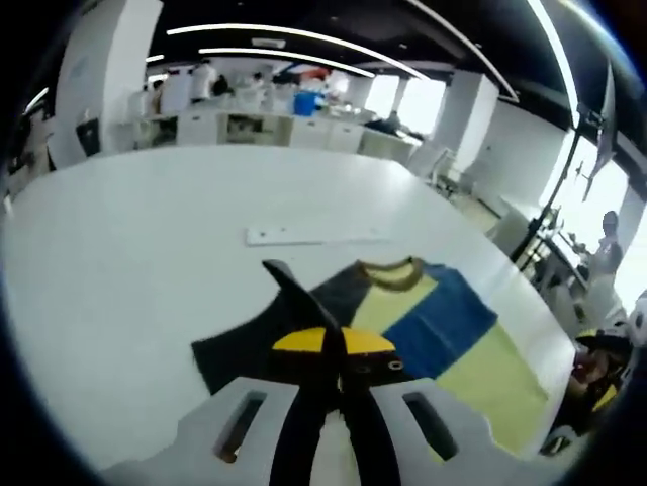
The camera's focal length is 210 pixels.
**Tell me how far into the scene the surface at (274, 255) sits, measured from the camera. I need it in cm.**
I'd say 32.8 cm.

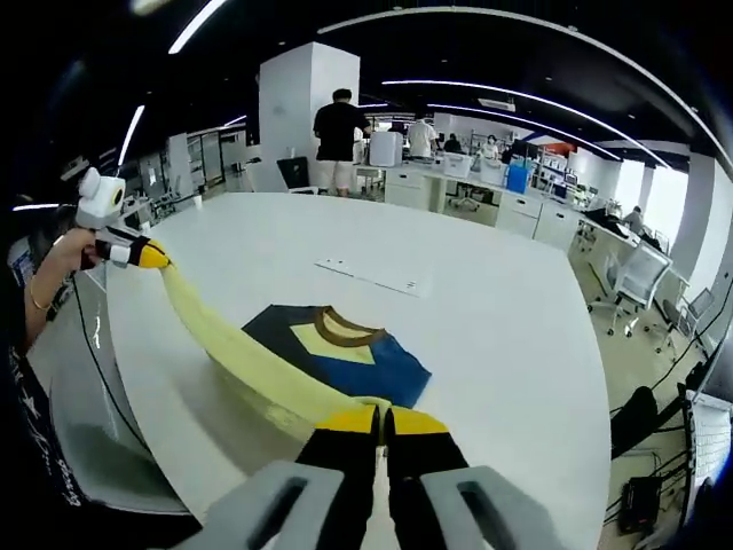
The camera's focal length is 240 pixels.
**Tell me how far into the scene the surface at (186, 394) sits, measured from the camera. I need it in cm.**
I'd say 27.8 cm.

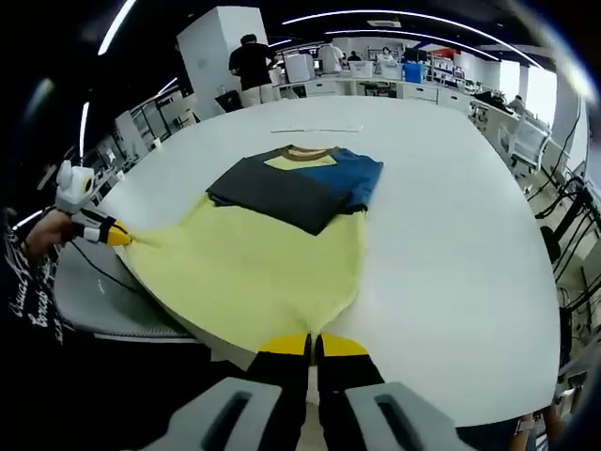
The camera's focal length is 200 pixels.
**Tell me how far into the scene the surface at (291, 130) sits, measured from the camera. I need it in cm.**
I'd say 56.0 cm.

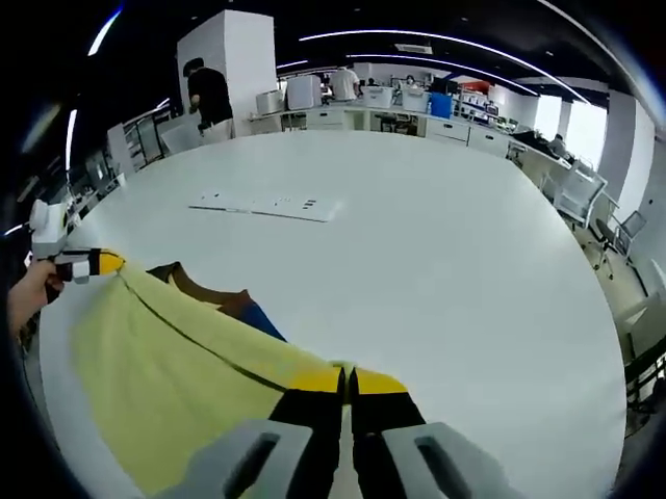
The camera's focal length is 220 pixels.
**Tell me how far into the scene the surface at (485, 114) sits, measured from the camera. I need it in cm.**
I'd say 326.6 cm.

